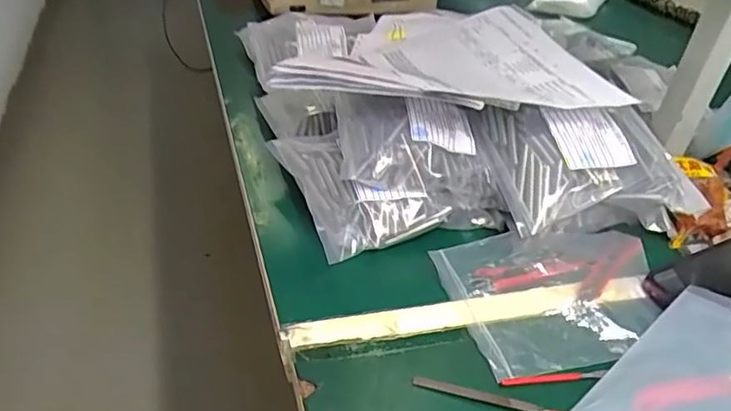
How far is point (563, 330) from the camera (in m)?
0.512
